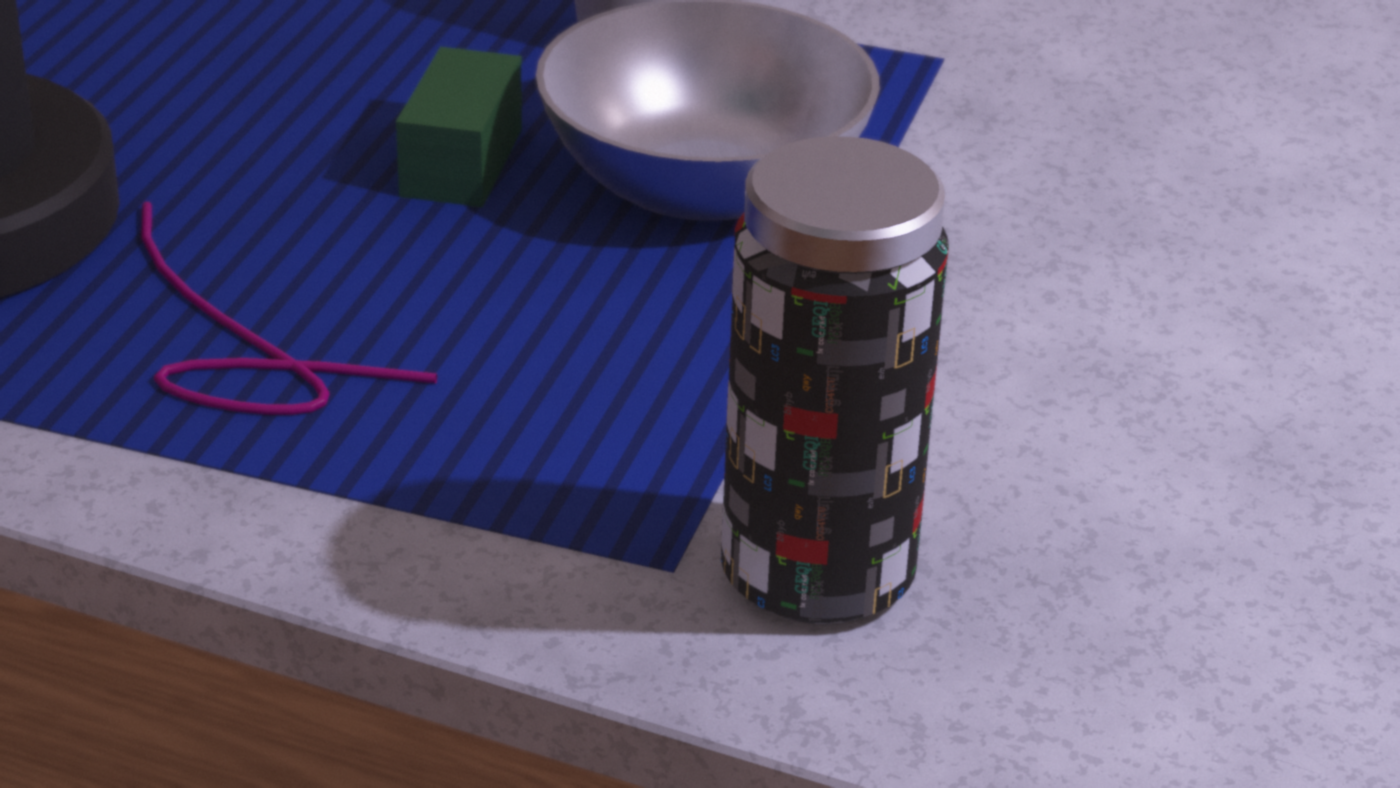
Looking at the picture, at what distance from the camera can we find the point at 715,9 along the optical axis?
1.119m

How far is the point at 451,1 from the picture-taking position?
4.008ft

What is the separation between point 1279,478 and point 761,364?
0.764 feet

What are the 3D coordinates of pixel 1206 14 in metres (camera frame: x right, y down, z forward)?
(0.242, -0.181, 1.237)

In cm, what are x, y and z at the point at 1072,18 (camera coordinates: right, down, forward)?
(17.7, -17.8, 122.9)

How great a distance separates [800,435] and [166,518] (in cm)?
23.4

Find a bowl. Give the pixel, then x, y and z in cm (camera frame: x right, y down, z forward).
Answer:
[699,97], at (0.0, -12.8, 112.2)

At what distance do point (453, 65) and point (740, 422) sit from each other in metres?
0.327

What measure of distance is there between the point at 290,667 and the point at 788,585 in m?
0.170

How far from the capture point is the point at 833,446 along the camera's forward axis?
81.0cm

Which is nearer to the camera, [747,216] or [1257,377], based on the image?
[747,216]

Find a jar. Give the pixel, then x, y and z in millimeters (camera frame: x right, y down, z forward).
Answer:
[832,376], at (41, -5, 795)

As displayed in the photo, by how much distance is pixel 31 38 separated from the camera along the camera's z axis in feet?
3.867

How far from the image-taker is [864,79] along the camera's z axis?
1074mm

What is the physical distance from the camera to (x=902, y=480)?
32.64 inches

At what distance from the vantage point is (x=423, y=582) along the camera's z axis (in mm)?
871

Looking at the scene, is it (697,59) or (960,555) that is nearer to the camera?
(960,555)

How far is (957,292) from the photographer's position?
3.375 ft

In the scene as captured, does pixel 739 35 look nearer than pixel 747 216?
No
